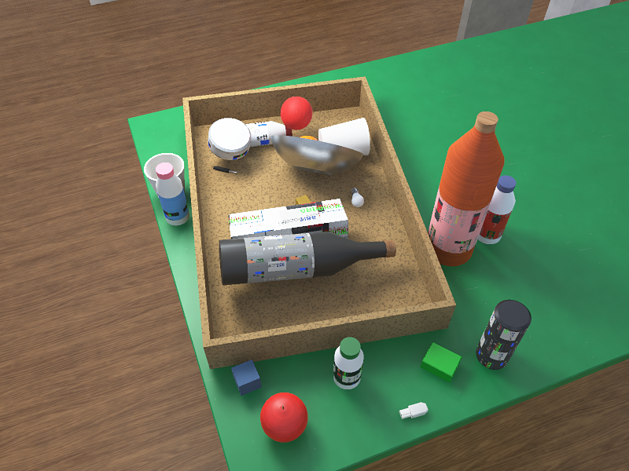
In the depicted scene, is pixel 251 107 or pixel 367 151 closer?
pixel 367 151

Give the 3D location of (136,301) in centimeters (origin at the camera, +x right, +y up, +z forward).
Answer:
(-64.0, -23.9, 211.7)

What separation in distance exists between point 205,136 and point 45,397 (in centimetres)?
114.2

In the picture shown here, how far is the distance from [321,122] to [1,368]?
1417mm

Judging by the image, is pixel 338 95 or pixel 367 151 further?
pixel 338 95

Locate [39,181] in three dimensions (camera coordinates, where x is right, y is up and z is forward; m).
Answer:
(-1.159, 0.227, 2.484)

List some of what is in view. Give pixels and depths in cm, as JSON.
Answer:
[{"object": "plug", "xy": [413, 410], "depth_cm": 89.3}, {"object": "bottle", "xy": [293, 256], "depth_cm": 96.2}, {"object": "bowl", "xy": [315, 155], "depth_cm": 108.0}]

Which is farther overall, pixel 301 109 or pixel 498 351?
pixel 301 109

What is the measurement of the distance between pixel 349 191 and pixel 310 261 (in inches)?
10.44

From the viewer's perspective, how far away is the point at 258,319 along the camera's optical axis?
1000 mm

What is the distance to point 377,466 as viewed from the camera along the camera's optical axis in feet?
5.776

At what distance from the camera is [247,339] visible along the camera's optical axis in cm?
89.6

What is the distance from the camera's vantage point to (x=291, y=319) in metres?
1.001

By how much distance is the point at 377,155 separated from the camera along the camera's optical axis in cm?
124.9

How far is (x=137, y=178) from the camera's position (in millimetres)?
2497

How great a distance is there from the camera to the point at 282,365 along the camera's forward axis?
95.1 centimetres

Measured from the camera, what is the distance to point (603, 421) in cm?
184.9

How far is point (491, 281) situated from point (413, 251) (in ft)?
0.483
